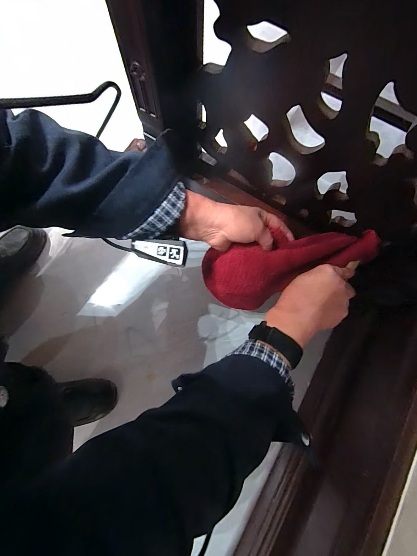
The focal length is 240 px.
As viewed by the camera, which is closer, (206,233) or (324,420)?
(206,233)

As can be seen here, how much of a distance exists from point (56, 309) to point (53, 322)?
32mm

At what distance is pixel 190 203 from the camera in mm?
281

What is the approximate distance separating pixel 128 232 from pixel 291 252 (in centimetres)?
22.8

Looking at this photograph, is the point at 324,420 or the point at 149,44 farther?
the point at 324,420

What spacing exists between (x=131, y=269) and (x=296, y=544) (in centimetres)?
59.8

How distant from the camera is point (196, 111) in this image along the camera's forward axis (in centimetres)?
34.0

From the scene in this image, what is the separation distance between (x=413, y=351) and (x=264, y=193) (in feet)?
1.141

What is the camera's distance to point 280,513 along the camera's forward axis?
42.5 centimetres

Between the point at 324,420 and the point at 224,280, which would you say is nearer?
the point at 224,280

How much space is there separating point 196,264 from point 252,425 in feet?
1.400

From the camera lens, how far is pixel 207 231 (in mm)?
299

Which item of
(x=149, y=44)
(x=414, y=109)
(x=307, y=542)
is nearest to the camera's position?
(x=414, y=109)

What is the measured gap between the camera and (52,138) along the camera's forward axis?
0.223 meters

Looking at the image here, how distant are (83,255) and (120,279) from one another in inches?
4.57

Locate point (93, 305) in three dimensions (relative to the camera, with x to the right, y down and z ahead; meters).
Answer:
(-0.278, 0.066, 0.568)

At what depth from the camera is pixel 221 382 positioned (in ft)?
0.791

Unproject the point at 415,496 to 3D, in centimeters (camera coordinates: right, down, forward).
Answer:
(25.9, 27.3, 29.4)

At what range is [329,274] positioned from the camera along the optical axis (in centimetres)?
31.0

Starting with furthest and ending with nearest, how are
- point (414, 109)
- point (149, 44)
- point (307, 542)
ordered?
point (307, 542), point (149, 44), point (414, 109)

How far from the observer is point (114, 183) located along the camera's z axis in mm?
240

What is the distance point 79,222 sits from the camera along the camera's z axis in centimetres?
25.8

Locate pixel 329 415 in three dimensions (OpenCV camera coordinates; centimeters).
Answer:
(23.3, 26.6, 45.5)
